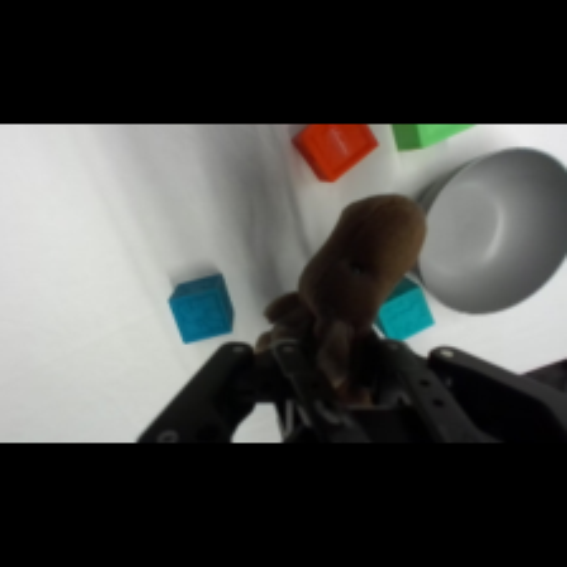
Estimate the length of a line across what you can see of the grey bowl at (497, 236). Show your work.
Physical size ~ 17.1 cm
Opposite edges: (492, 155), (492, 312)
Size in pixels = 312 - 155 = 157 px
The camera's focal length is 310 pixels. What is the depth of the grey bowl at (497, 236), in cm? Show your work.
Distance = focal length * physical size / size in pixels = 310 * 17.1 / 157 = 33.8 cm
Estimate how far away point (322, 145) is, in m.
0.28
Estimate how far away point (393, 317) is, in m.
0.35
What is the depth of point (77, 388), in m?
0.41
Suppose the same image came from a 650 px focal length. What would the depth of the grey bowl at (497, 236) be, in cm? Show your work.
Distance = focal length * physical size / size in pixels = 650 * 17.1 / 157 = 70.8 cm
